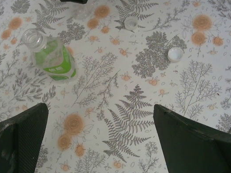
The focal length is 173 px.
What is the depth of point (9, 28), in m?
0.49
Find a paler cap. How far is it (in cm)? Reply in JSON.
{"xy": [130, 22], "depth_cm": 41.9}
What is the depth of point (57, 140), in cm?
37.3
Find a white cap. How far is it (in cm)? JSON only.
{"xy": [175, 54], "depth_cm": 37.0}
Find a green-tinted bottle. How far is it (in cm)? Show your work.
Location: (51, 56)
Opposite edges: (34, 65), (63, 43)
Size in the image = √((63 - 34)² + (65 - 43)²) = 36 px
Actual size ≈ 6.6 cm
Distance = focal length × actual size / size in the image = 173 × 6.6 / 36 = 31.7 cm
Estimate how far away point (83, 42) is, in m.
0.43
